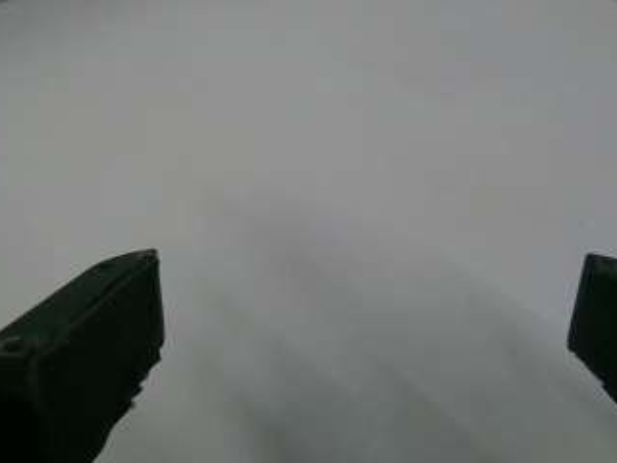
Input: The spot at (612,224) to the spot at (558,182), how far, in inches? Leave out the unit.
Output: 1.1
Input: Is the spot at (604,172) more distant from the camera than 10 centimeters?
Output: yes
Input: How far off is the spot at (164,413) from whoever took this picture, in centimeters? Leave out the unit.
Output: 12.3
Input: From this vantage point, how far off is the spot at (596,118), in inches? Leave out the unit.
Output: 8.2
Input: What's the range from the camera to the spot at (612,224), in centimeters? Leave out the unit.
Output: 16.5
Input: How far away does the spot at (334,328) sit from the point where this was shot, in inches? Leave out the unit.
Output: 5.5
